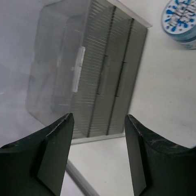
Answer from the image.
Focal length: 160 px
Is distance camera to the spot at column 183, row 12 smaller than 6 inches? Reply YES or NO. NO
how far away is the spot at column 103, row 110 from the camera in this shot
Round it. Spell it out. twelve inches
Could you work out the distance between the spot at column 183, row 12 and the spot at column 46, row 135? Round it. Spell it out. ten inches
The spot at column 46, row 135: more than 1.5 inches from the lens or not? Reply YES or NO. YES
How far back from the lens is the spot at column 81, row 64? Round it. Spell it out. ten inches
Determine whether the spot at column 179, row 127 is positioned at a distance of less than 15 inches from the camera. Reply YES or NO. YES
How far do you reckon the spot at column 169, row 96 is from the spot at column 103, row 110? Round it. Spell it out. five inches
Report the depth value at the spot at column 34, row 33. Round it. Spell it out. seventeen inches
